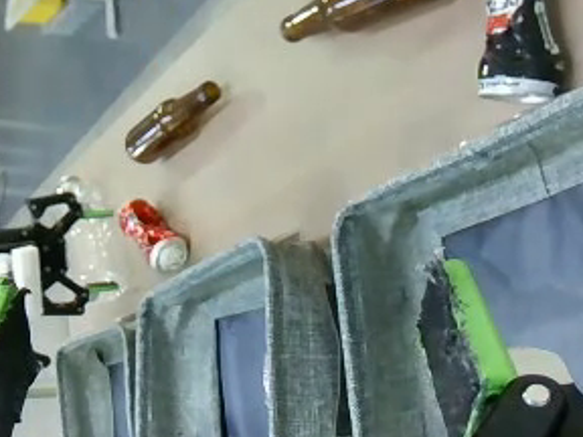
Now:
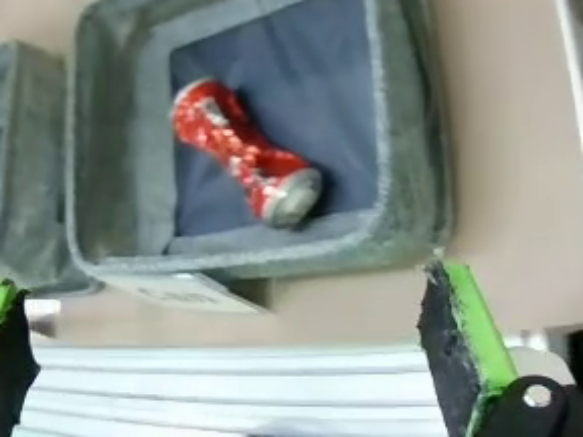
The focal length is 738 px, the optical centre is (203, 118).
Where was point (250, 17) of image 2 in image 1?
[535, 199]
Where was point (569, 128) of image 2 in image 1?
out of view
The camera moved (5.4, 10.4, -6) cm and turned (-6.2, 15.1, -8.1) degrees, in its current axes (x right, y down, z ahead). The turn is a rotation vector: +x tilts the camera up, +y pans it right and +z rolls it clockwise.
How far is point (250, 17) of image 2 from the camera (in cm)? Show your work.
In image 1: (535, 199)
Lens distortion: too large to triangulate
Depth ≈ 57.4 cm
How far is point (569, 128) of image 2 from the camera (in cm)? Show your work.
In image 1: out of view, so can't triangulate
Depth ≈ 39.7 cm
